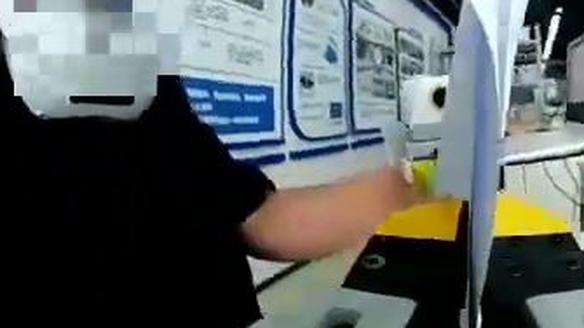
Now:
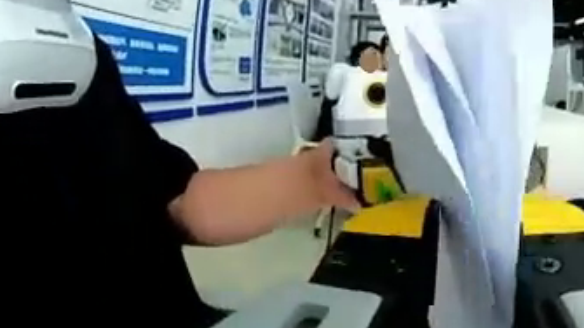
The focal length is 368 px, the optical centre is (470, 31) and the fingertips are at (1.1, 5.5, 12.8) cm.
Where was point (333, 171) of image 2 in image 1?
[405, 184]
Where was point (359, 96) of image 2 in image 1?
[425, 101]
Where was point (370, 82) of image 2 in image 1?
[434, 87]
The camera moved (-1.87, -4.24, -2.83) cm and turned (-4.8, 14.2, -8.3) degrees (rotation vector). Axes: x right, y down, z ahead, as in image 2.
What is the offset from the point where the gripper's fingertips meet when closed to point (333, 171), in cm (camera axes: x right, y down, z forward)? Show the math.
In image 1: (405, 184)
Lens distortion: too large to triangulate
Estimated depth ≈ 32.3 cm
Right of the camera ≈ -13.4 cm
Down from the camera ≈ 13.7 cm
Offset = (right, down, depth) − fingertips = (-13.4, 13.7, 32.3) − (1.1, 5.5, 12.8) = (-14.5, 8.2, 19.5) cm
Between the fingers? no
